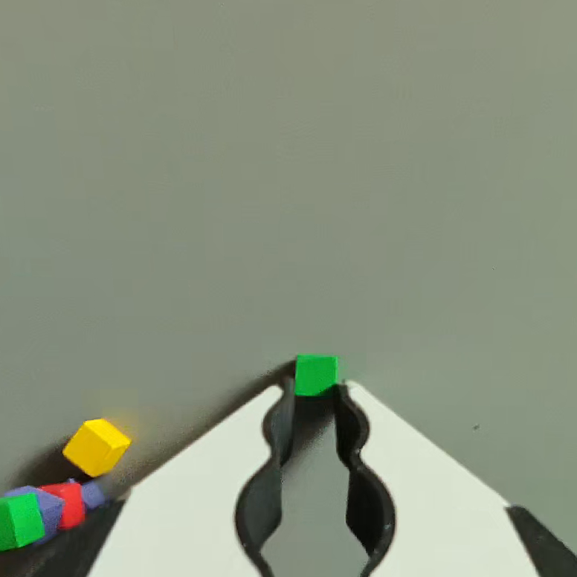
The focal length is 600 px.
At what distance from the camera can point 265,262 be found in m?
0.16

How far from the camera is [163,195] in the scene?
0.17m

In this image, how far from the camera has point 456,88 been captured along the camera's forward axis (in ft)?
0.53

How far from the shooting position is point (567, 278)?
151 millimetres

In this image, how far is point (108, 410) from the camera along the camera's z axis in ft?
0.53

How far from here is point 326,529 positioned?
0.487ft

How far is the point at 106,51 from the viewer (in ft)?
0.57
